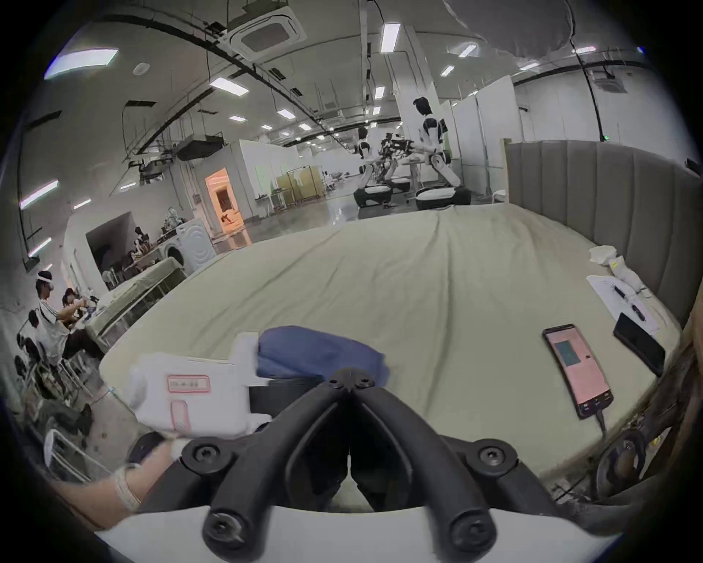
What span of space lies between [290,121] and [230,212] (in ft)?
14.003

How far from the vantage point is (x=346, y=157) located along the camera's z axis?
6891 millimetres

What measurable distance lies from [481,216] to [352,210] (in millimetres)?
3621

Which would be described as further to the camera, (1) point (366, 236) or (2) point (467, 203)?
(2) point (467, 203)

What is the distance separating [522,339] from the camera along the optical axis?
0.813 feet

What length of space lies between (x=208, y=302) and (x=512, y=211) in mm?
1360

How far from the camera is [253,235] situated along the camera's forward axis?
15.246 ft

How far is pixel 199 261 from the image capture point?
242.4 centimetres

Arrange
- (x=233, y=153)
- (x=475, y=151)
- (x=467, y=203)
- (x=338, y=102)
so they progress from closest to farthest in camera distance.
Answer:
1. (x=467, y=203)
2. (x=475, y=151)
3. (x=233, y=153)
4. (x=338, y=102)

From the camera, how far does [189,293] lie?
31.33 inches

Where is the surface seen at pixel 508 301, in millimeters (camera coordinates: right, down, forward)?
(304, 39, 328)

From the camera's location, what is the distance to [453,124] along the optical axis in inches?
116.18

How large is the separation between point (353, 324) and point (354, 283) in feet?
0.512

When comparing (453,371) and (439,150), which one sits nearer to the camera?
(453,371)

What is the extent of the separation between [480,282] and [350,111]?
9137 millimetres

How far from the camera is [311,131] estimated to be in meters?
6.685

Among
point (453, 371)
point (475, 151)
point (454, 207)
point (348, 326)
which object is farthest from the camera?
point (475, 151)

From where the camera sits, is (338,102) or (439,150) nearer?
(439,150)

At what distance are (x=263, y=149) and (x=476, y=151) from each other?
7.433 meters

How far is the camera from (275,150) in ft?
23.827

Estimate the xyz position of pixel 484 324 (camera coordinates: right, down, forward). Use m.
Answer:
(0.228, 0.072, 0.303)

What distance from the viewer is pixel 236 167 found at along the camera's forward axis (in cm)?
580.4

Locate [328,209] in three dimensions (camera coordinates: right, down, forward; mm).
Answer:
(-583, -1814, 4995)
